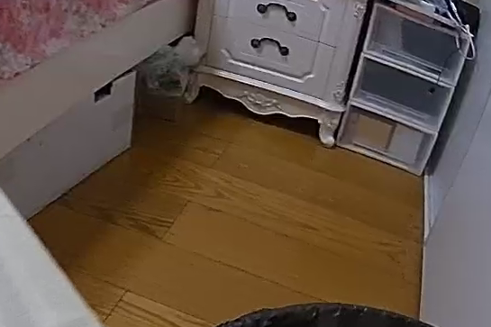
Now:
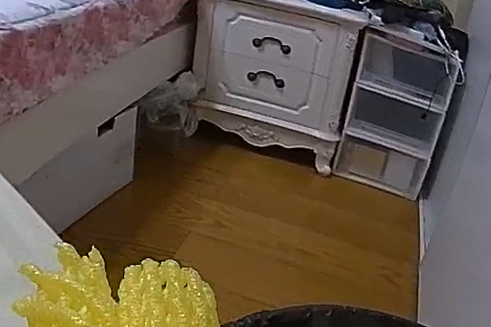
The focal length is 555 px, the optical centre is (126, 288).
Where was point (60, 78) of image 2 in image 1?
[55, 42]
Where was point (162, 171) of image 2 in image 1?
[161, 138]
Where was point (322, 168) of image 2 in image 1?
[325, 138]
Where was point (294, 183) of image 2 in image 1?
[296, 153]
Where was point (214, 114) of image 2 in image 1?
[216, 81]
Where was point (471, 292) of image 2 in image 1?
[479, 277]
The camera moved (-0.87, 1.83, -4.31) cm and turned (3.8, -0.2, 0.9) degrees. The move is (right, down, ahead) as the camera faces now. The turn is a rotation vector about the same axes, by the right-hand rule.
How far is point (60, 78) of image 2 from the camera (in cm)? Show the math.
In image 1: (55, 42)
Lens distortion: too large to triangulate
Depth ~ 109.2 cm
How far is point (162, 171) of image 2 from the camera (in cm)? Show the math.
In image 1: (161, 138)
Lens distortion: small
With the camera's turn undone = (161, 138) rotated by (-3.8, 0.2, -0.9) degrees = (160, 176)
Shift in y = 176 - 171 = 5 px, too small to triangulate
Depth ~ 169.4 cm
